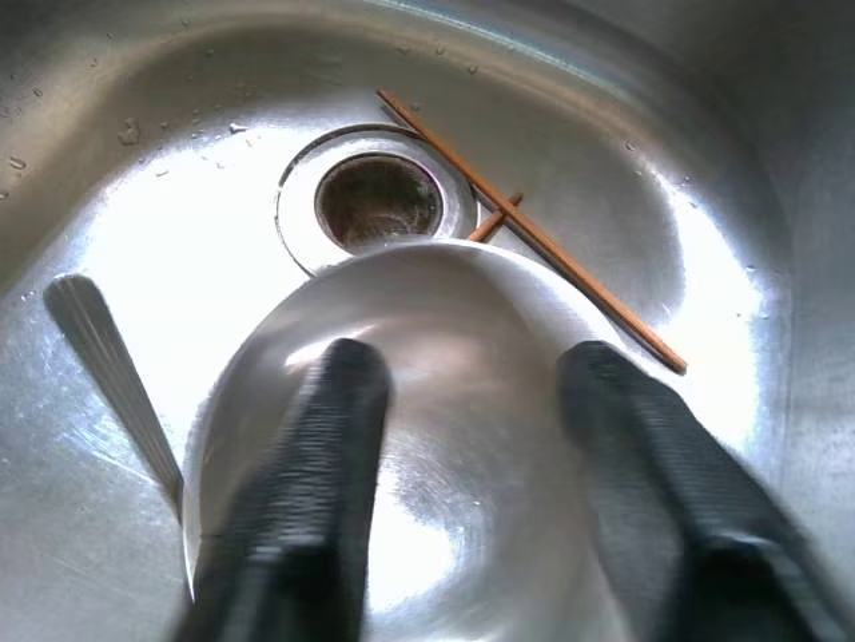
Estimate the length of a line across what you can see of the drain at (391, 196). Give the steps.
Real size ≈ 6.4 cm
Edge pixels: (316, 213), (436, 186)
Size in the image = √((436 − 316)² + (213 − 186)²) = 123 px
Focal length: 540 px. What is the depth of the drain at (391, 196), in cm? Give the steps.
Depth = focal length × real size / size in the image = 540 × 6.4 / 123 = 28.1 cm
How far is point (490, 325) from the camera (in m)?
0.152
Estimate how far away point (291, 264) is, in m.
0.264
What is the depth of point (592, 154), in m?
0.288
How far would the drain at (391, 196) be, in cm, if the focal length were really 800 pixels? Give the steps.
Depth = focal length × real size / size in the image = 800 × 6.4 / 123 = 41.6 cm
